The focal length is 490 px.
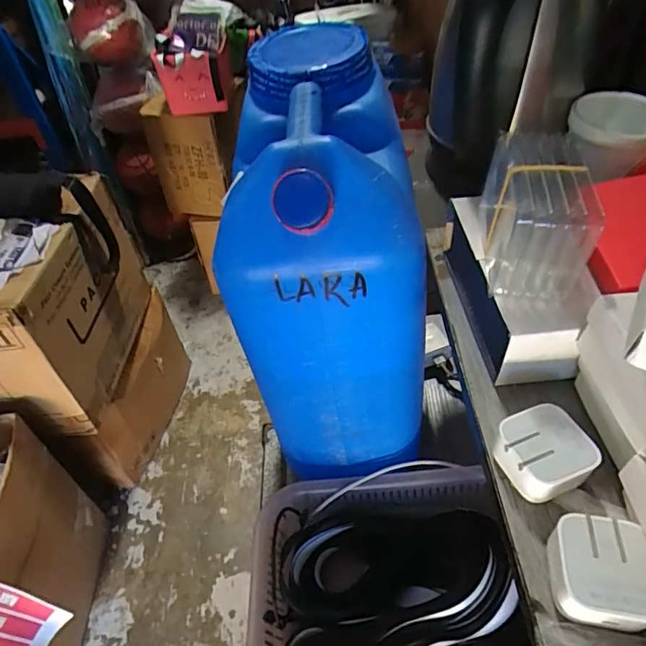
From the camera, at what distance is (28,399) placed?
1090mm

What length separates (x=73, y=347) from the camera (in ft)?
3.61

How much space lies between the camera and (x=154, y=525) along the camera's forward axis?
1.42 m

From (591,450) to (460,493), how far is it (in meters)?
0.27

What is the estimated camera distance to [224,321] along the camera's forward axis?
197.8cm

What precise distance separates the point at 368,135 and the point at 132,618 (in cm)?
132.7

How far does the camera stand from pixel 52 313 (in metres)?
1.03

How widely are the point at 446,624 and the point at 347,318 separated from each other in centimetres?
29.5

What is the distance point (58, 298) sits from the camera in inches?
41.39

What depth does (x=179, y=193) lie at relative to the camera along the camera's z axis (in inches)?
70.61

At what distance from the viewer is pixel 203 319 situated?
2015 mm

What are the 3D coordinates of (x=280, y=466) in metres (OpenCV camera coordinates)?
(-0.057, 0.192, 0.657)

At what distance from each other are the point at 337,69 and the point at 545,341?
0.983 feet

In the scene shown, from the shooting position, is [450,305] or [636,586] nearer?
[636,586]

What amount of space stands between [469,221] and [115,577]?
1379 mm

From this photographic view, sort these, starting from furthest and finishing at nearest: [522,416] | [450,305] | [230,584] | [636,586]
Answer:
[230,584], [450,305], [522,416], [636,586]

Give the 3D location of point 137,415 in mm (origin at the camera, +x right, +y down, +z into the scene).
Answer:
(-546, 273, 1441)

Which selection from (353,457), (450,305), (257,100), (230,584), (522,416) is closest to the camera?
(522,416)

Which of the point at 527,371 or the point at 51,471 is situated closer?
the point at 527,371

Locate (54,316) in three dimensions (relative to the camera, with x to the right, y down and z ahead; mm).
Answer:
(-568, -13, 1036)

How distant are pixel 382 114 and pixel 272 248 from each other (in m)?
0.19

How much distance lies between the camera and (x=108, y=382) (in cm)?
123.4

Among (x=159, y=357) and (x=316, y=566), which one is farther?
(x=159, y=357)
